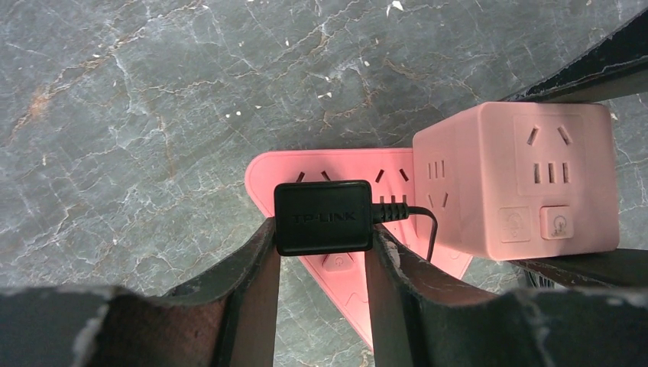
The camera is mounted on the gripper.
**Question:** I want to know how far pixel (244, 207) is from pixel (111, 134). [inches]
**Answer:** The actual distance between pixel (244, 207) and pixel (111, 134) is close to 4.0 inches.

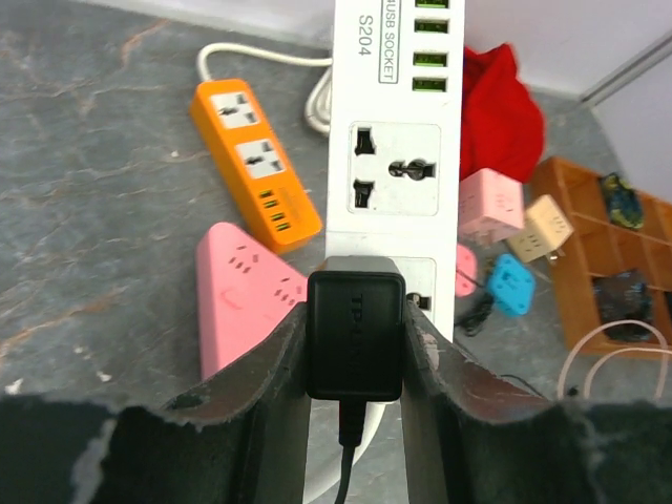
**Question:** I want to know how far pixel (551, 466) is from pixel (517, 295). [inches]
**Answer:** The actual distance between pixel (551, 466) and pixel (517, 295) is close to 20.0 inches.

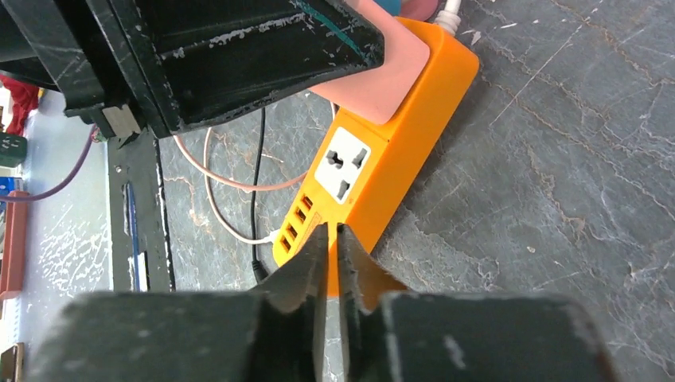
**Question:** I want to know how far pixel (489, 259) is from pixel (91, 179). [inches]
**Answer:** The actual distance between pixel (489, 259) and pixel (91, 179) is close to 21.8 inches.

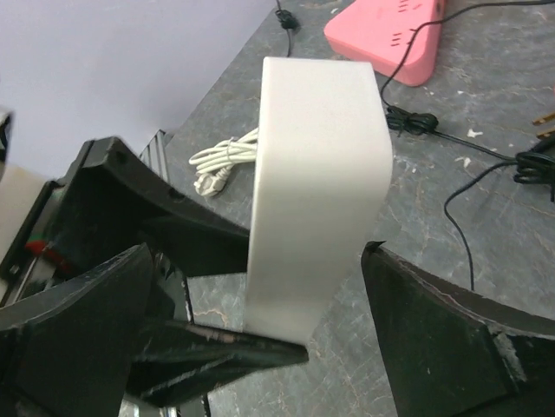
**Question:** I want to know how far pixel (65, 55) is from pixel (513, 286). [inches]
**Answer:** The actual distance between pixel (65, 55) and pixel (513, 286) is close to 30.5 inches.

